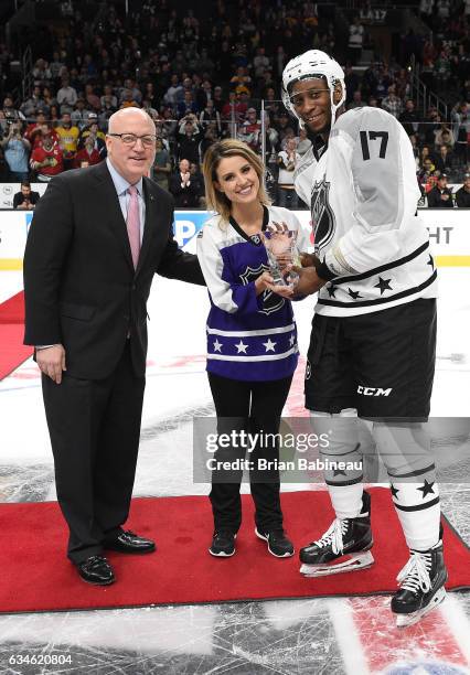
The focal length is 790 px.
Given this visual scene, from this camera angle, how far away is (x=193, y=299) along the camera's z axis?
8398mm

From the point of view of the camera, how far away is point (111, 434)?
292cm

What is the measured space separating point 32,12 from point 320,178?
61.9 ft

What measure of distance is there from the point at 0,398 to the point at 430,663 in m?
3.39

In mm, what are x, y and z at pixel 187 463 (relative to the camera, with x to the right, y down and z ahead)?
(-233, 613, 3844)

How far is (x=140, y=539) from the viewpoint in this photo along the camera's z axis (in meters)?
2.98

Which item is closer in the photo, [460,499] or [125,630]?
[125,630]

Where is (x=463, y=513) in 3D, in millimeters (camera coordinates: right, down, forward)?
(942, 724, 3258)

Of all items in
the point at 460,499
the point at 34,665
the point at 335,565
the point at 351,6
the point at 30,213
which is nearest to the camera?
the point at 34,665

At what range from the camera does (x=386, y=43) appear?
19.7 m

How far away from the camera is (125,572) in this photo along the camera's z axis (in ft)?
9.22

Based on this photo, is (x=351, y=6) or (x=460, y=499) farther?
(x=351, y=6)

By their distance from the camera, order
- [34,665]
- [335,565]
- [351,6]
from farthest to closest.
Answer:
[351,6] > [335,565] > [34,665]

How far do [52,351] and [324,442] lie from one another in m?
0.98

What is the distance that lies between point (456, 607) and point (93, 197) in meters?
1.78

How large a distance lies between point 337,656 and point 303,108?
1.66m

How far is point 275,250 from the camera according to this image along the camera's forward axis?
2.46 meters

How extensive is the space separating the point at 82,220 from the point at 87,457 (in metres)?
0.82

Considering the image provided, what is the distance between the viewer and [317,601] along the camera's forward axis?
2.59 meters

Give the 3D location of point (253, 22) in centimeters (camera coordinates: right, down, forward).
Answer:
(41, -716, 1800)

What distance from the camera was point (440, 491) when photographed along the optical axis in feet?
11.5

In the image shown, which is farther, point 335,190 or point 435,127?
point 435,127

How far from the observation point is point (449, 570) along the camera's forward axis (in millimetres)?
2744
